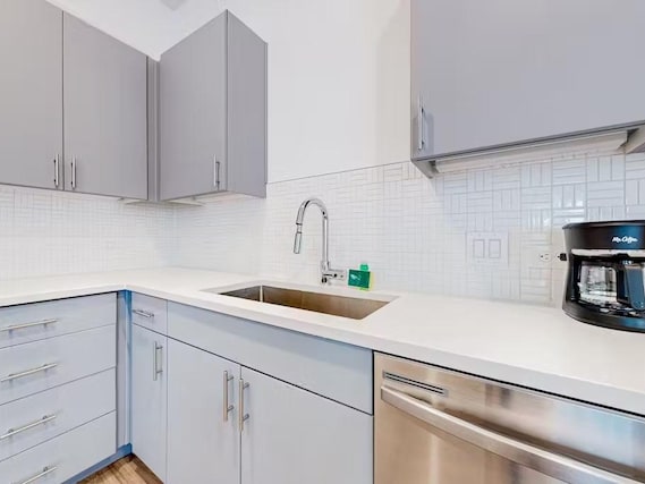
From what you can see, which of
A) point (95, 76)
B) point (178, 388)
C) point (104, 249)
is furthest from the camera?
point (104, 249)

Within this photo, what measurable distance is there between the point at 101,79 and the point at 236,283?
1326 millimetres

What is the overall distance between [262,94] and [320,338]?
1.44 metres

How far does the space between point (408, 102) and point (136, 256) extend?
1984 mm

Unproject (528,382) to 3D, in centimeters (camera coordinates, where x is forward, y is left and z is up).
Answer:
(52, -36, -24)

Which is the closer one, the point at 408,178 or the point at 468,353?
the point at 468,353

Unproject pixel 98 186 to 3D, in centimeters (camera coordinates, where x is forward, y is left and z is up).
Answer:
(156, 121, 30)

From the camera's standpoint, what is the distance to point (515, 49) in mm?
754

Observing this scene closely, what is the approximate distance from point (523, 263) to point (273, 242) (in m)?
1.16

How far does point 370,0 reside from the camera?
1306 millimetres

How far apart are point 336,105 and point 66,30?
1.37 m

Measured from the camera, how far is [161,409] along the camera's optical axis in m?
1.27

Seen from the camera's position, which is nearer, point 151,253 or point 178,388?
point 178,388

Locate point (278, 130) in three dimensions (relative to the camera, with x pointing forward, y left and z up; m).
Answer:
(1.64, 0.25, 0.62)

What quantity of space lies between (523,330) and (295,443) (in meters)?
0.69

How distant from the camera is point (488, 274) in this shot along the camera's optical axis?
1089mm

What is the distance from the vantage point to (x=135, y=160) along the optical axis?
1.72 metres

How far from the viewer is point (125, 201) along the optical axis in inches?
75.9

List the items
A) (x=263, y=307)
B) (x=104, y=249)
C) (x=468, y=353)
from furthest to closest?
(x=104, y=249) → (x=263, y=307) → (x=468, y=353)

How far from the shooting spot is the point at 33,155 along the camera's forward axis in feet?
4.35

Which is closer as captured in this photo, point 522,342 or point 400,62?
point 522,342

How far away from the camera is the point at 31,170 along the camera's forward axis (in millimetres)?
1323

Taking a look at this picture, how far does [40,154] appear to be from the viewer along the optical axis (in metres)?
1.35
